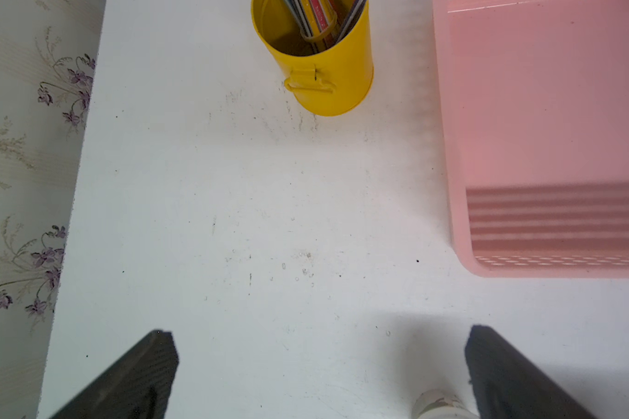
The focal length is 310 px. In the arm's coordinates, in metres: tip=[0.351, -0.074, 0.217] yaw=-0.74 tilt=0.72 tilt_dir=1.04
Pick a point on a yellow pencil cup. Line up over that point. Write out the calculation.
Yellow pencil cup: pixel (328, 79)
Going straight down, the gripper lands at: (361, 278)
Offset right in the picture ~ -0.017 m
Offset up in the picture ~ 0.150 m
Picture right, in the arm's axes = (cos(yaw), sin(yaw)) = (cos(-0.74), sin(-0.74)) = (0.738, -0.674)
Picture up, in the arm's axes = (-sin(yaw), cos(yaw)) = (0.674, 0.738)
Move = offset right * picture right + offset up * picture up = -0.017 * (0.738, -0.674) + 0.150 * (0.674, 0.738) = (0.089, 0.122) m
New position = tip + move = (0.351, -0.074) + (0.089, 0.122) = (0.440, 0.048) m
Length of the move = sqrt(0.089**2 + 0.122**2) = 0.151 m
Lined up before the move (within 0.02 m)? 0.151 >= 0.02, so no
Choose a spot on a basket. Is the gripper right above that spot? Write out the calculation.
Basket: pixel (605, 112)
Going straight down, the gripper lands at: (361, 278)
Offset right in the picture ~ 0.222 m
Offset up in the picture ~ 0.136 m
Picture right, in the arm's axes = (cos(yaw), sin(yaw)) = (cos(-0.74), sin(-0.74)) = (0.738, -0.674)
Picture up, in the arm's axes = (-sin(yaw), cos(yaw)) = (0.674, 0.738)
Move = offset right * picture right + offset up * picture up = 0.222 * (0.738, -0.674) + 0.136 * (0.674, 0.738) = (0.256, -0.049) m
New position = tip + move = (0.351, -0.074) + (0.256, -0.049) = (0.607, -0.123) m
Length of the move = sqrt(0.256**2 + (-0.049)**2) = 0.261 m
Lined up (within 0.02 m)? 0.261 >= 0.02, so no
